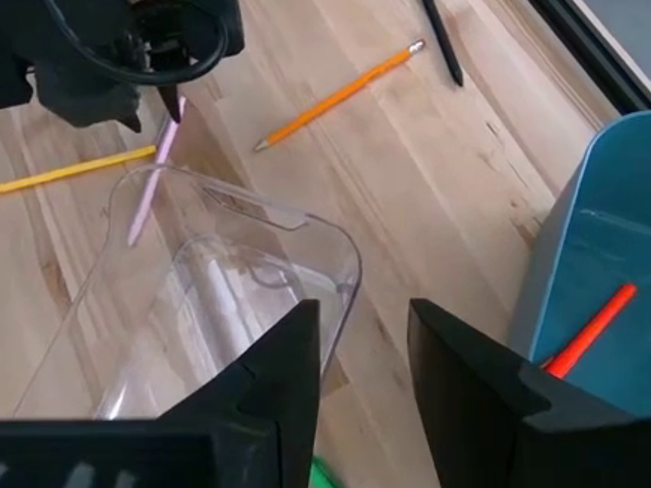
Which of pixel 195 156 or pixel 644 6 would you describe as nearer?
pixel 195 156

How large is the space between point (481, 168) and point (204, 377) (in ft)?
0.948

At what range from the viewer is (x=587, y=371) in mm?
371

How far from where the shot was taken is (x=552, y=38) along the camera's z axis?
0.459 m

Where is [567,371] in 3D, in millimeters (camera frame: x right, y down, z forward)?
(185, 97, 371)

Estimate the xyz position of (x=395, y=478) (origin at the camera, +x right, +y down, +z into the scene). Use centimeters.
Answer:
(5.1, 16.9, 35.3)

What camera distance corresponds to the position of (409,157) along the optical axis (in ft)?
1.404

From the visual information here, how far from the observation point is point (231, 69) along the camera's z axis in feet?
1.514

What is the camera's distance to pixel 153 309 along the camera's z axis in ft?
1.295

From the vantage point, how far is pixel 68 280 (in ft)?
1.326

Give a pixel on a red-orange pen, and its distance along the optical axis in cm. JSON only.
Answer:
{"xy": [591, 333], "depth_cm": 37.5}

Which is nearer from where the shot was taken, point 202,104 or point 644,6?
point 202,104

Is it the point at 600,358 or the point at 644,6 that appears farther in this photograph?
the point at 644,6

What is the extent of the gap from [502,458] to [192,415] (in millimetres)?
40

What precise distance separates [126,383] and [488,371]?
36.6 cm

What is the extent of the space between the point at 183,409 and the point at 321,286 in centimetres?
33.6

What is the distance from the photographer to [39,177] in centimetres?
43.0

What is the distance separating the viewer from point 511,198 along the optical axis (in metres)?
0.413
